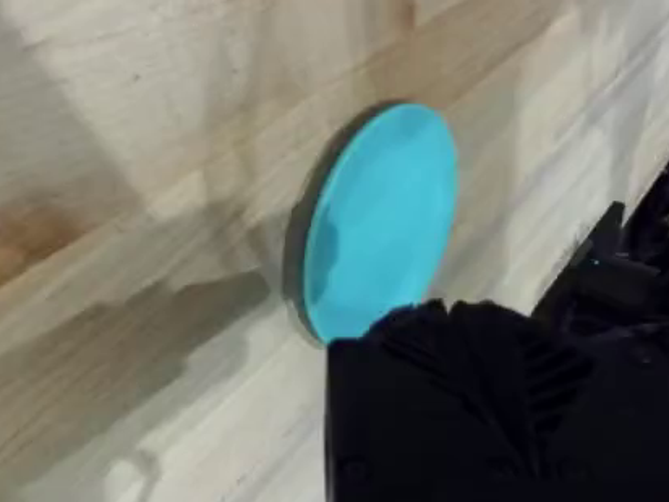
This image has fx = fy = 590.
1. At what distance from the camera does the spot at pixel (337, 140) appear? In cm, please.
Estimated at 23.3 cm.
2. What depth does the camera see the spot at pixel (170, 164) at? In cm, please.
The spot at pixel (170, 164) sits about 17.4 cm away.
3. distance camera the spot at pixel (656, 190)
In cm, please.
The depth is 149.5 cm.
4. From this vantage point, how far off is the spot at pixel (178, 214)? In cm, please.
18.2 cm, roughly.
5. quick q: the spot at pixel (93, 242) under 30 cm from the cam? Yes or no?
yes
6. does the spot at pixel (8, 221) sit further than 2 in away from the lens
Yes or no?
yes
